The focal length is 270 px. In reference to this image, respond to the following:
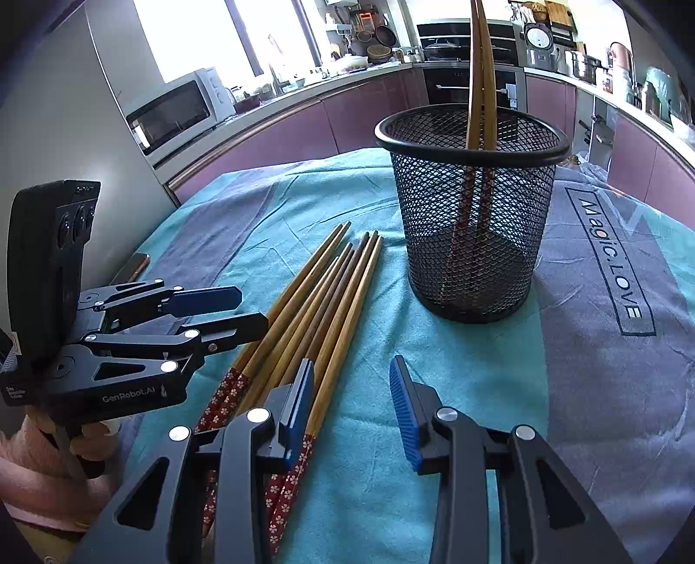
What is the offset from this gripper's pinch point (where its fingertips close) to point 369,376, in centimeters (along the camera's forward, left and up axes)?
(0.0, -0.9, -0.2)

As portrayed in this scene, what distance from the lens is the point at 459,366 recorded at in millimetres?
120

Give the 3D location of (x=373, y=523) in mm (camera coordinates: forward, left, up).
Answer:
(83, -10, -95)

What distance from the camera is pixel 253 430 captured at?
6.8 centimetres

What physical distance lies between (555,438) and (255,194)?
1.141 ft

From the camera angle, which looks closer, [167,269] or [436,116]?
[436,116]

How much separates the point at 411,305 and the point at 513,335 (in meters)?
0.061

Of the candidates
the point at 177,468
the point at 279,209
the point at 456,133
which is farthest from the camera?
the point at 279,209

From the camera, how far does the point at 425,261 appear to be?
126 mm

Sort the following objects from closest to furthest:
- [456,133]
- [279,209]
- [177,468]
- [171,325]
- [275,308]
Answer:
[177,468] → [456,133] → [275,308] → [171,325] → [279,209]

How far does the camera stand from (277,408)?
0.280ft

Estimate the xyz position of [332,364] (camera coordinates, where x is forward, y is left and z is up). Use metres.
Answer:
(0.133, 0.009, -0.033)

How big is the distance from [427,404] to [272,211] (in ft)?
0.808

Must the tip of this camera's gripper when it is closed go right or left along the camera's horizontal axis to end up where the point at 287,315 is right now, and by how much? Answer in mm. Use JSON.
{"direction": "left", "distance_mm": 40}

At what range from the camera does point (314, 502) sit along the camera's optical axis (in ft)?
0.309

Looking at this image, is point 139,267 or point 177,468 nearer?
point 177,468

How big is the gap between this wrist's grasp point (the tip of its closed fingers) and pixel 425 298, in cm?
5.8

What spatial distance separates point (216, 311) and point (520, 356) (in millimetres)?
191

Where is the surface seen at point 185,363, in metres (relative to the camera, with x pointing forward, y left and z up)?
(0.100, 0.072, -0.028)

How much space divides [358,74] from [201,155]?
3.217ft

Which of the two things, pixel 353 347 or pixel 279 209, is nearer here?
pixel 353 347

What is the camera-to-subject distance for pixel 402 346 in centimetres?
13.5

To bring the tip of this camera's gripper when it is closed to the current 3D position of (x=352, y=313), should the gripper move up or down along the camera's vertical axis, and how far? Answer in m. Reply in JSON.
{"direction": "up", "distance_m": 0.029}

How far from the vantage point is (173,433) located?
61 millimetres

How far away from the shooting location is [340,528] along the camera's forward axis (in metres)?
0.084

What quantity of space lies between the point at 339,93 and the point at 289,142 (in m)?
0.431

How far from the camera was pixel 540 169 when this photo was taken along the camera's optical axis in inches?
2.58
